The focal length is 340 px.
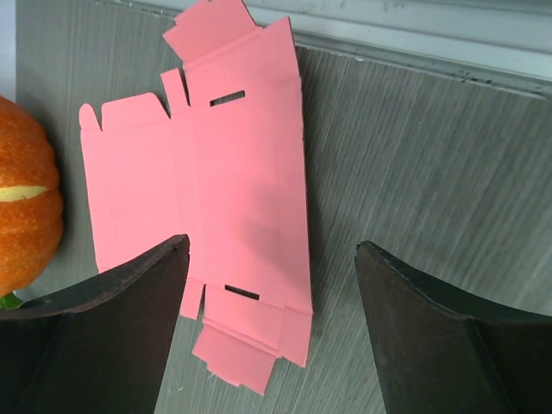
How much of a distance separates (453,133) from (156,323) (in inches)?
5.46

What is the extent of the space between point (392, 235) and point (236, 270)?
4.29 inches

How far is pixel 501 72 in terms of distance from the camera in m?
0.131

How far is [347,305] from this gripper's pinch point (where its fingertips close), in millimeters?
64

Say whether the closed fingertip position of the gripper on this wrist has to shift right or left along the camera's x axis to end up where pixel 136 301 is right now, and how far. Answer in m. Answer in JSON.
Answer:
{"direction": "left", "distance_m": 0.037}

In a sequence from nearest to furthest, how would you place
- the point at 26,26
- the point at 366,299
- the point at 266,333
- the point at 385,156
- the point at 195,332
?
the point at 366,299
the point at 385,156
the point at 266,333
the point at 195,332
the point at 26,26

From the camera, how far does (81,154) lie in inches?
13.33

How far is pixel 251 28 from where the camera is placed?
0.187 m

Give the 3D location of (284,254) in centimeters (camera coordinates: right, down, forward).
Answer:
(0.4, 2.8, 19.9)

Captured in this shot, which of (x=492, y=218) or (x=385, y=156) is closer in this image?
(x=492, y=218)

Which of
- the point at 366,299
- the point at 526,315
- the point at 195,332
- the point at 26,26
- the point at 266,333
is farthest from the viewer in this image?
the point at 26,26

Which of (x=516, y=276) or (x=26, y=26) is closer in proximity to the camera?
(x=516, y=276)

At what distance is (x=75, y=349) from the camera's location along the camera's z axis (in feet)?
0.220

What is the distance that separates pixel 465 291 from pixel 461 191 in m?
0.069

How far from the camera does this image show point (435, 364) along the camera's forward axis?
0.075 m

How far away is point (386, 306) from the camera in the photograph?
0.357ft

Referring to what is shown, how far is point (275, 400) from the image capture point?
0.726 ft

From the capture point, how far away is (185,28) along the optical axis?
0.683 ft

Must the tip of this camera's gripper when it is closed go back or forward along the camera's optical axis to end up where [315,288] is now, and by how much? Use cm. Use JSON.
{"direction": "forward", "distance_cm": 4.4}

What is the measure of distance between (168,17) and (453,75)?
20.0 cm

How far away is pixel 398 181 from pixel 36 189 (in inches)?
13.23

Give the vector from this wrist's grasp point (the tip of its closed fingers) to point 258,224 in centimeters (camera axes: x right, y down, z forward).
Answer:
(-0.9, -0.7, 6.3)

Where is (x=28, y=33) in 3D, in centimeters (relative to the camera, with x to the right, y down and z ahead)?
(-28.7, -20.0, 38.5)

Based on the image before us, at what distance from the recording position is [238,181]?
21.8 centimetres

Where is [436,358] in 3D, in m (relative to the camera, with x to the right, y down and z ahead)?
(0.036, 0.034, 0.075)

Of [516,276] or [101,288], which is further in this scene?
[516,276]

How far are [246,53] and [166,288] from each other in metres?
0.141
